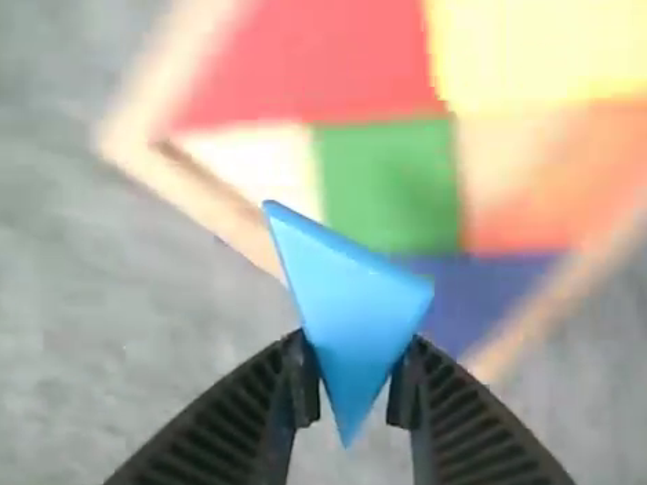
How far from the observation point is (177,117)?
0.155 meters

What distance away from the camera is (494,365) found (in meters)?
0.188

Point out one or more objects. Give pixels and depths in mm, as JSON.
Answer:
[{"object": "light-blue triangle", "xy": [348, 309], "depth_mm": 116}, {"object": "wooden tray", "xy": [168, 183], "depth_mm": 160}]

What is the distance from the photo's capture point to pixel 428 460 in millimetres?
93

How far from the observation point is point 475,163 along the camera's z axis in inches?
6.25

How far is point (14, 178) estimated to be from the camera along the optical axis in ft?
0.548

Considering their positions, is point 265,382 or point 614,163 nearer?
point 265,382

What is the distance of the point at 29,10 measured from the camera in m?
0.153

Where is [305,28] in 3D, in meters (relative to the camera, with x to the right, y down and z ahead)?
(-0.004, -0.050, 0.146)

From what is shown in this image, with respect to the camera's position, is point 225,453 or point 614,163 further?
point 614,163

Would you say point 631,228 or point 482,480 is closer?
point 482,480

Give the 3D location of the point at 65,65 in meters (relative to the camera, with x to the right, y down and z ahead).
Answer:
(-0.063, -0.043, 0.157)

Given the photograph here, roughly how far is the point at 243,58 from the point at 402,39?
38mm

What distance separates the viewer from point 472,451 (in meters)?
0.094

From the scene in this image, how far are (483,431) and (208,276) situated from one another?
0.330 feet

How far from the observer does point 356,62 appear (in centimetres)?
14.9

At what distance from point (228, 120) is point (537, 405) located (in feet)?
0.417

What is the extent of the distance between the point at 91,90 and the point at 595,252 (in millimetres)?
137
